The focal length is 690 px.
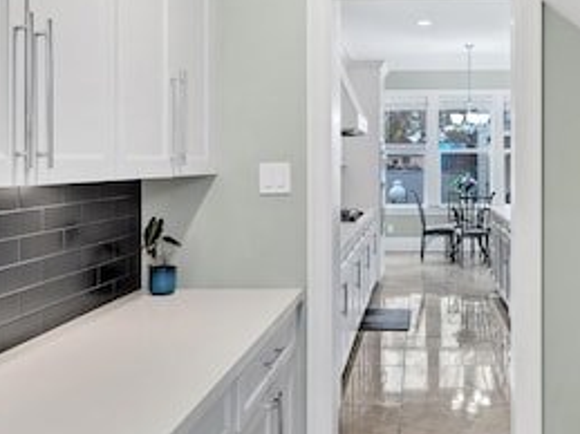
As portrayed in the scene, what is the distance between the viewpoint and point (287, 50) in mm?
2546

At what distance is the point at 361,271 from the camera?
521 centimetres

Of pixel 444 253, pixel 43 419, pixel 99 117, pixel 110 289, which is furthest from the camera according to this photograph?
pixel 444 253

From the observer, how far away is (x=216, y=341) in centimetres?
190

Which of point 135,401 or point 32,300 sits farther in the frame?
point 32,300

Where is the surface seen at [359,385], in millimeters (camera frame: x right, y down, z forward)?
(434, 990, 4140)

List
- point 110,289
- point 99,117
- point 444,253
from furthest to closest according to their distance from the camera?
point 444,253 > point 110,289 > point 99,117

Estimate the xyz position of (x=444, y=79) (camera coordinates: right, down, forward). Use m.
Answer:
(2.18, -1.93, 9.28)

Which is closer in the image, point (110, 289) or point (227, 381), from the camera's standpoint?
point (227, 381)

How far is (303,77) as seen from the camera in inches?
99.9

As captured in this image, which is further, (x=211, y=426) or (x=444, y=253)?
(x=444, y=253)

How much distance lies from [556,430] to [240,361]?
1380 millimetres

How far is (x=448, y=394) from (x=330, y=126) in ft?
6.69

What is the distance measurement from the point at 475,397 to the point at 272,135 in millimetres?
2121

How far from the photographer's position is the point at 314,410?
2.61 meters

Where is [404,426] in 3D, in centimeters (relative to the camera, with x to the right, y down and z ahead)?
(59, 104, 349)

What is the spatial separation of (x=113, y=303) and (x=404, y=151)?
7646mm

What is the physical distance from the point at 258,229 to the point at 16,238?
2.93 feet

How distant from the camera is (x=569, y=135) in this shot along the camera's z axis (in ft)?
7.71

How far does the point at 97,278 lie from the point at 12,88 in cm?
106

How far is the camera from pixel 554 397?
2.46 meters

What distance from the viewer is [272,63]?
2.56 metres

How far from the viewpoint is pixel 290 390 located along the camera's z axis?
2.45 meters
